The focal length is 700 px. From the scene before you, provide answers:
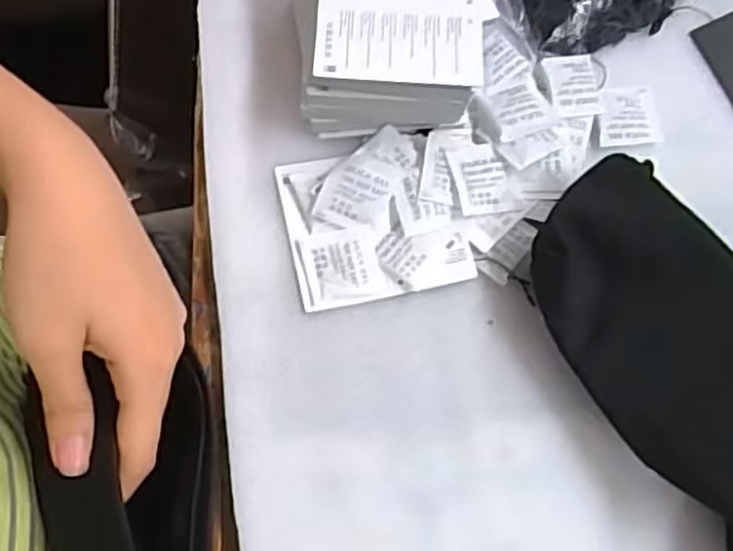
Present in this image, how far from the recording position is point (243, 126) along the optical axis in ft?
1.405

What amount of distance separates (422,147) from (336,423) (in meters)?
0.172

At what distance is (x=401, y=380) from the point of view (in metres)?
0.388

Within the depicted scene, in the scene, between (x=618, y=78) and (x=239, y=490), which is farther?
(x=618, y=78)

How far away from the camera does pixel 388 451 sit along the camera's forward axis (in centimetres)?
37.4

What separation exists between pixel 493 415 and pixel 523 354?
4.0 centimetres

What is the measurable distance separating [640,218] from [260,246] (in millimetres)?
206

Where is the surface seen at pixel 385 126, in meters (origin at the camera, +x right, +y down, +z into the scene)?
(0.011, -0.088, 0.423)

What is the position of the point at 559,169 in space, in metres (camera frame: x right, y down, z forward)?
(0.114, -0.063, 0.429)

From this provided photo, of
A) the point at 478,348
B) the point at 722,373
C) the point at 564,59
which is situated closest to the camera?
the point at 722,373

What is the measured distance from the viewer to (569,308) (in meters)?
0.376

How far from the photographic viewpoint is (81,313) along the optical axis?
0.249m

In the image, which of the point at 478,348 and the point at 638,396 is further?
the point at 478,348

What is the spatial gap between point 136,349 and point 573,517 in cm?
25.0

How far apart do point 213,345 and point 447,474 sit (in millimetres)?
146

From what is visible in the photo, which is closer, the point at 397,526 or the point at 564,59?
the point at 397,526

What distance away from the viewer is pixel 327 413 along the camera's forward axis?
37.6 centimetres

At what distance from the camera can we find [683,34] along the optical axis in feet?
1.582

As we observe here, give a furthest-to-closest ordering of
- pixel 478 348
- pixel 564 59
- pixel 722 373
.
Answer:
pixel 564 59 → pixel 478 348 → pixel 722 373

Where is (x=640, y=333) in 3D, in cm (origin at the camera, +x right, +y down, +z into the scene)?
(14.0, 3.0, 36.8)

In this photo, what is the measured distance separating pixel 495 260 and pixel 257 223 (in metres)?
0.139

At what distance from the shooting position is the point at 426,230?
0.407 m

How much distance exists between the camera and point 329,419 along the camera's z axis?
1.231 ft
